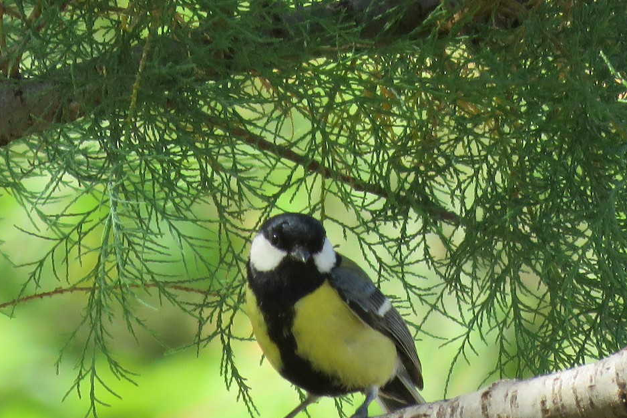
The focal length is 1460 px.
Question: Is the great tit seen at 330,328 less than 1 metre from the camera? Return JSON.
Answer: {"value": true}

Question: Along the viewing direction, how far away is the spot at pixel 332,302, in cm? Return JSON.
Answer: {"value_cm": 49.9}

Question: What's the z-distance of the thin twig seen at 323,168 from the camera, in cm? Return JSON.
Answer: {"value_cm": 45.7}

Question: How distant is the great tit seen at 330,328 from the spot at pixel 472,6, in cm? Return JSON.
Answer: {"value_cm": 12.1}

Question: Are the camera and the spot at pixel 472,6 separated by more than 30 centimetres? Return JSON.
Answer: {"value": true}

